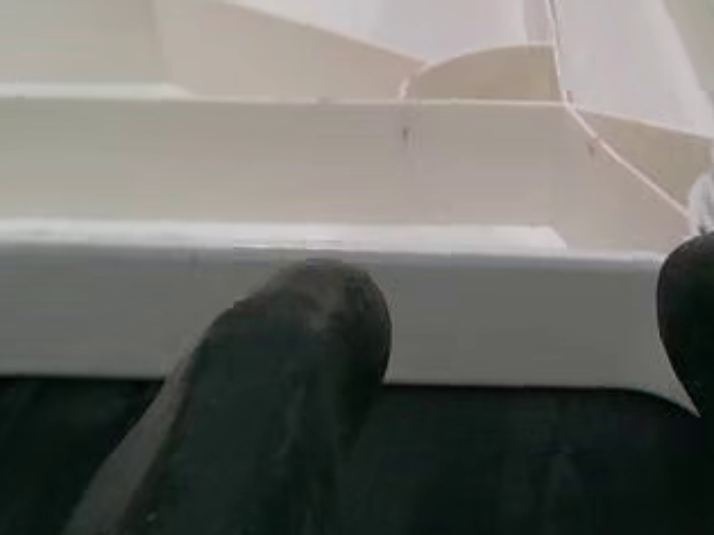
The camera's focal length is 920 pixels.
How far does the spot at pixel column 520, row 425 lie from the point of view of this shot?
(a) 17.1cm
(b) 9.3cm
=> (a)
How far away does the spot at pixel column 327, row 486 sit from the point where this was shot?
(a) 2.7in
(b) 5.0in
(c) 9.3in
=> (a)
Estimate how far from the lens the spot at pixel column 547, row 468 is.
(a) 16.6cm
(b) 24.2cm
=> (a)
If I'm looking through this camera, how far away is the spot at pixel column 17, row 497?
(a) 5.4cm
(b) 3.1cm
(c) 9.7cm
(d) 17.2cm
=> (d)
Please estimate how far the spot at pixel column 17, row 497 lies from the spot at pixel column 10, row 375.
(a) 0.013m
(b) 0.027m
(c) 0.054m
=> (b)
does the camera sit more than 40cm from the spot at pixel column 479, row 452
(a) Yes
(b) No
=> (b)
